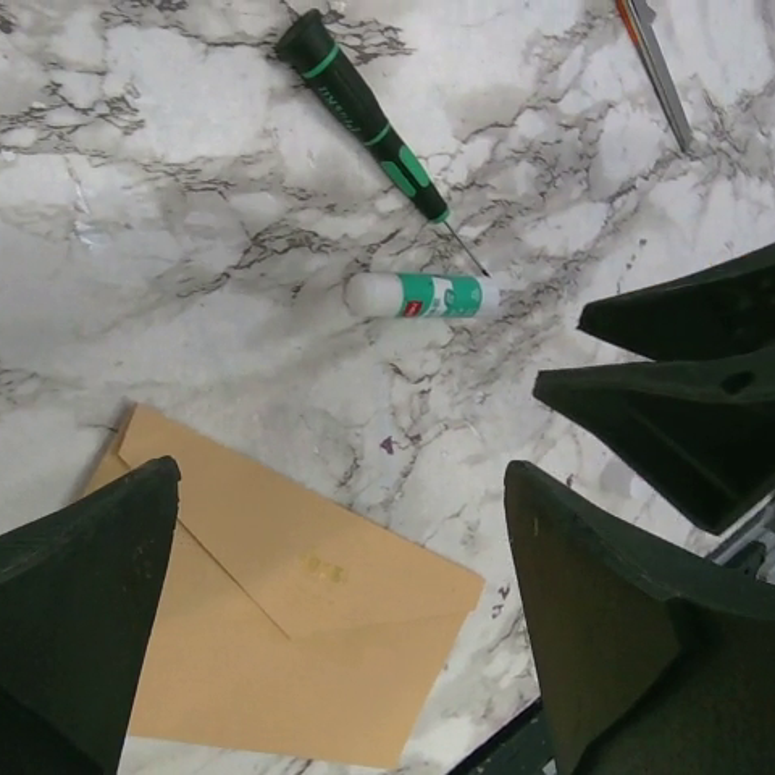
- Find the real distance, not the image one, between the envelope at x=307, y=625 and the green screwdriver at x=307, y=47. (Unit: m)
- 0.229 meters
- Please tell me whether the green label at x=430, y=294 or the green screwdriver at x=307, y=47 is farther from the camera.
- The green label
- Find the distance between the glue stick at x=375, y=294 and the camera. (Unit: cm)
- 25.3 centimeters
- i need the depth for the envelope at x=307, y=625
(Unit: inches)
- 10.8 inches
